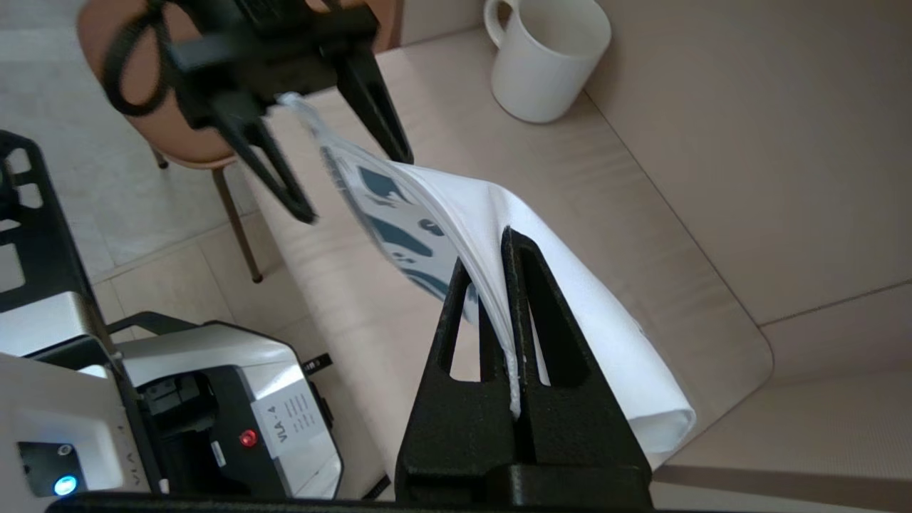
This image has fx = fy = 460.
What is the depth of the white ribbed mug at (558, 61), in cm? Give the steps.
Real span ≈ 10.0 cm
Opposite edges: (494, 61), (597, 61)
Apparent span = 597 - 494 = 103 px
Depth = focal length · real span / apparent span = 460 · 10.0 / 103 = 44.7 cm
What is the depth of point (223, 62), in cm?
22.4
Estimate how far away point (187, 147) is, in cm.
76.3
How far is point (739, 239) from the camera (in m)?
0.410
